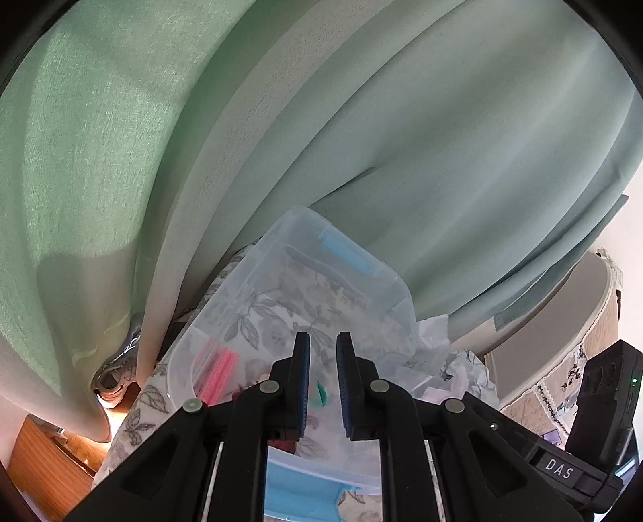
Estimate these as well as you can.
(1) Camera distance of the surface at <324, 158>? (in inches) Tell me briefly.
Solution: Depth: 13.2 in.
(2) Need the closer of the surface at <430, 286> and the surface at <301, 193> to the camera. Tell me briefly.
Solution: The closer one is the surface at <301, 193>.
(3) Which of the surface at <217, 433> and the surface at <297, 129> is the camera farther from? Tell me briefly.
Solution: The surface at <297, 129> is further away.
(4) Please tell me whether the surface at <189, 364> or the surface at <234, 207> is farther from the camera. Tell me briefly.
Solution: I think the surface at <234, 207>.
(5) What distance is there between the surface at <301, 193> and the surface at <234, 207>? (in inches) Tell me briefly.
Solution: Straight line: 4.9 in.
